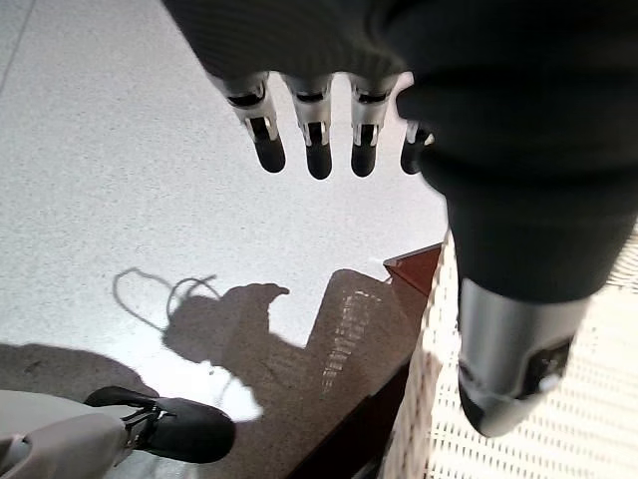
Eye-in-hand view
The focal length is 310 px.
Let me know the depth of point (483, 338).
73 millimeters
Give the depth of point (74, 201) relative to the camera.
488 millimeters
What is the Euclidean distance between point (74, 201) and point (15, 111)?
190 millimeters
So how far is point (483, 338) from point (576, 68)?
54 millimeters
